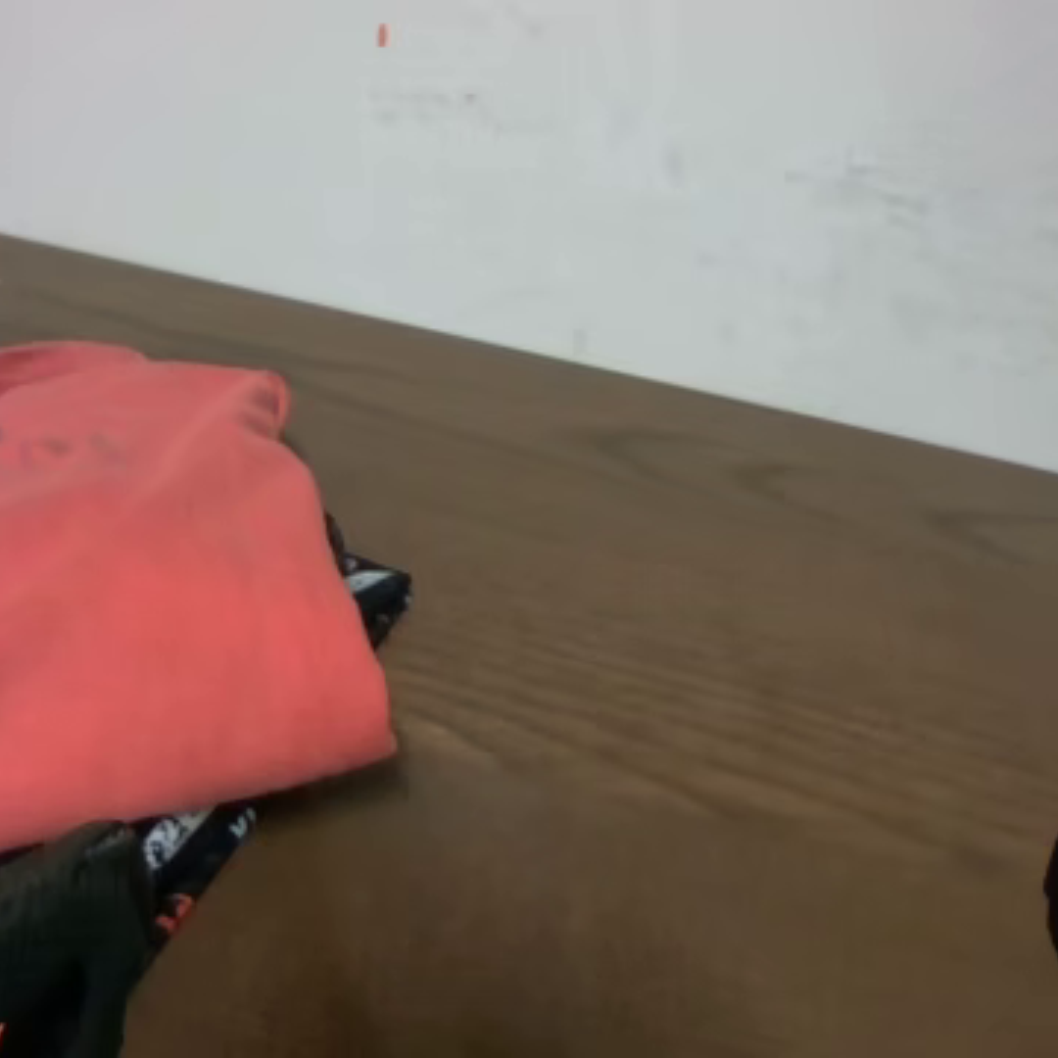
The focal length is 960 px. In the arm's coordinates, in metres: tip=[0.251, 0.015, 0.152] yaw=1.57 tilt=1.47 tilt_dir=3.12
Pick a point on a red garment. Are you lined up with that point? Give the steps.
Red garment: pixel (13, 636)
Where the gripper would land, going straight down: below the picture
Offset right in the picture ≈ -0.126 m
Offset up in the picture ≈ 0.120 m
Picture right, in the arm's axes = (cos(yaw), sin(yaw)) = (cos(1.57), sin(1.57)) = (0.001, 1.000)
Picture up, in the arm's axes = (-sin(yaw), cos(yaw)) = (-1.000, 0.001)
Move = offset right × picture right + offset up × picture up = -0.126 × (0.001, 1.000) + 0.120 × (-1.000, 0.001) = (-0.120, -0.126) m
Target = tip + move = (0.251, 0.015) + (-0.120, -0.126) = (0.131, -0.111) m
Distance to move = √((-0.120)² + (-0.126)²) = 0.174 m
Lined up (within 0.02 m)? 0.174 ≥ 0.02, so no
